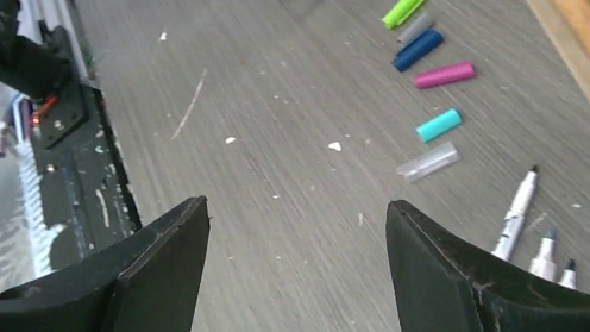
Q: Which way is the magenta cap near (460, 70) from the fingertips, left or right, and how far?
a) 11.5cm left
b) 11.5cm right
A: b
Q: The magenta cap near (460, 70) — how far ahead of the fingertips along the approach axis?
a) 5.7cm
b) 17.8cm
c) 8.4cm
d) 12.2cm
A: b
